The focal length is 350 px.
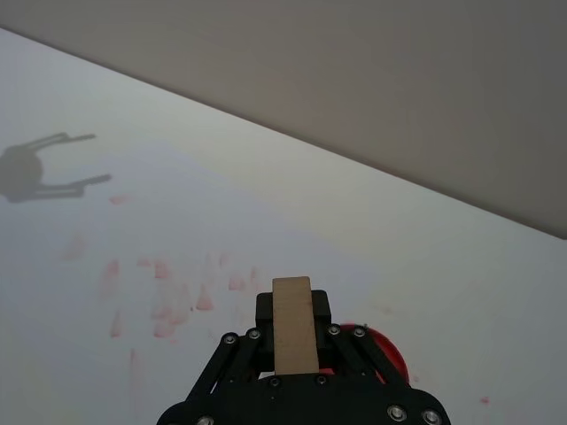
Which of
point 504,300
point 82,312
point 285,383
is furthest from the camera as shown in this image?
point 504,300

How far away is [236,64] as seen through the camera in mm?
431

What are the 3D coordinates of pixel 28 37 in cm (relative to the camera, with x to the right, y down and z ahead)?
(-46.9, -32.0, 63.1)

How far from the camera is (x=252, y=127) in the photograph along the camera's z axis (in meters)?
0.441

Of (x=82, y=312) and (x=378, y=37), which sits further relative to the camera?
(x=378, y=37)

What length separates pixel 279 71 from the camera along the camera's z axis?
40.6cm

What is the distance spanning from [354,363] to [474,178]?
304 mm

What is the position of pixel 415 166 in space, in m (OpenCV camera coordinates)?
(0.143, -0.051, 0.383)

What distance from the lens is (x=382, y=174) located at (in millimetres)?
389

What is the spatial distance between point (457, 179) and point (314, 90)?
0.607 feet

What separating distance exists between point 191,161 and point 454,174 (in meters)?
0.281

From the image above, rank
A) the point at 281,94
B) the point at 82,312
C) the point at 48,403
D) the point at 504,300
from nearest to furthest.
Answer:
the point at 48,403
the point at 82,312
the point at 504,300
the point at 281,94

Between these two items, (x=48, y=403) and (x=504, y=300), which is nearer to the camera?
(x=48, y=403)

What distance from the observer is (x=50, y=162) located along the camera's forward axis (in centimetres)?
35.7

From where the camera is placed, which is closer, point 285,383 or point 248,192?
point 285,383

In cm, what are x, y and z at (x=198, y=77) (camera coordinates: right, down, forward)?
(-11.9, -18.5, 47.5)

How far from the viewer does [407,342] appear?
0.254 m

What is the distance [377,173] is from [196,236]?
0.213 meters

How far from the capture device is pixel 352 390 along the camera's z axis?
10.5 cm

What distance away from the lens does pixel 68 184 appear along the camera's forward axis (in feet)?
1.094

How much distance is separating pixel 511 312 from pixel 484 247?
6.7 cm

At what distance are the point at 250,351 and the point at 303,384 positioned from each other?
3.2 centimetres

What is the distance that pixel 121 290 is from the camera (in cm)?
25.4
